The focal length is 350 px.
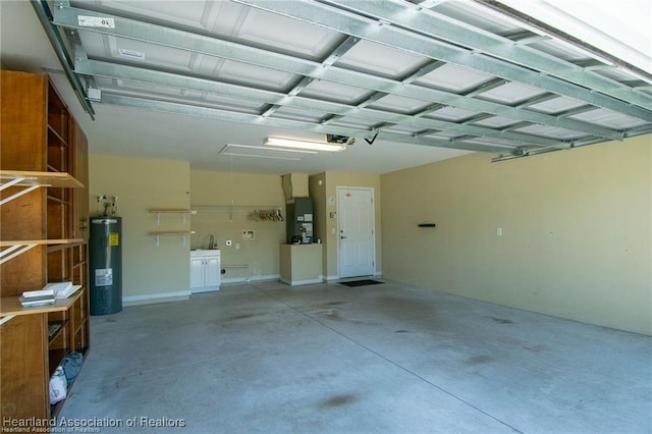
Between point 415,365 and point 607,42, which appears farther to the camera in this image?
point 415,365

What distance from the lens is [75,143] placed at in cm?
310

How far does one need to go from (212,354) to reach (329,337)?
1.28 meters

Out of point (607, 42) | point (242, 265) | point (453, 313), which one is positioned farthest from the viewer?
point (242, 265)

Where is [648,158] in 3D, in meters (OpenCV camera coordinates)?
(3.62, -0.66, 3.90)

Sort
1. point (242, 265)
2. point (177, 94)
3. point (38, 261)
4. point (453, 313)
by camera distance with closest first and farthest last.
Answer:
point (38, 261)
point (177, 94)
point (453, 313)
point (242, 265)

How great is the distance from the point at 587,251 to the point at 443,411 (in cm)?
333

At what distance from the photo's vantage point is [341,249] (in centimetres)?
788

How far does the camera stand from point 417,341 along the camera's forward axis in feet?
12.5

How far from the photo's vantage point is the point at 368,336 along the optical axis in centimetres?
402

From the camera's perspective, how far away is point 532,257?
198 inches

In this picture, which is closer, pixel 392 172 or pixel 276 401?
pixel 276 401

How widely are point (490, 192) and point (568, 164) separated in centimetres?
119

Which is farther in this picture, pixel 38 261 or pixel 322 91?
pixel 322 91

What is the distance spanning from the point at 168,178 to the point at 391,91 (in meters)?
4.78

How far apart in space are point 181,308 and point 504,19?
5.47 meters

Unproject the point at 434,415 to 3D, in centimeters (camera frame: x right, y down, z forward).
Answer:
(74, 135, 237)

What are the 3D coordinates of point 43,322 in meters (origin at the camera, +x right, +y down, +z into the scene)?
(-1.77, 0.66, 2.18)

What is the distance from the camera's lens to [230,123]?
3.93 m

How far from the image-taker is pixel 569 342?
3725 mm

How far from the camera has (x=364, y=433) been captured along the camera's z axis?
7.15 feet

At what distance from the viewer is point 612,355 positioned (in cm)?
337

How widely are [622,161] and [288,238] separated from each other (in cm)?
597
